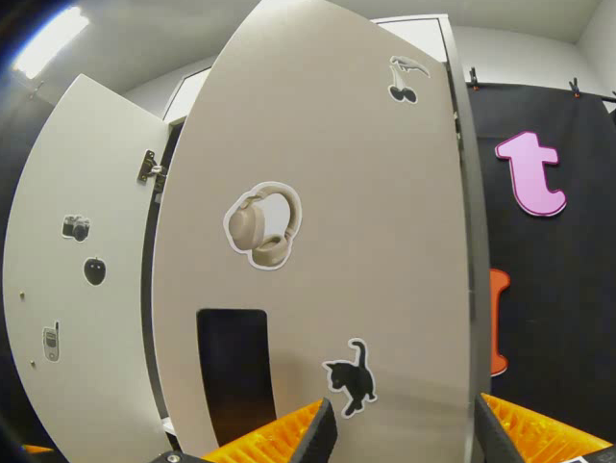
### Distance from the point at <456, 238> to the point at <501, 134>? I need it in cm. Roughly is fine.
~70 centimetres

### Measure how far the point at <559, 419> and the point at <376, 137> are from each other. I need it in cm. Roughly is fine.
~85 centimetres

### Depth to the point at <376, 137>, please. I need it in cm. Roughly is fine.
~26 centimetres

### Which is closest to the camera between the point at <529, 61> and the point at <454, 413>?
The point at <454, 413>

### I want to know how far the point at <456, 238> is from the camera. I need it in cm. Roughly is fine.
~27 centimetres

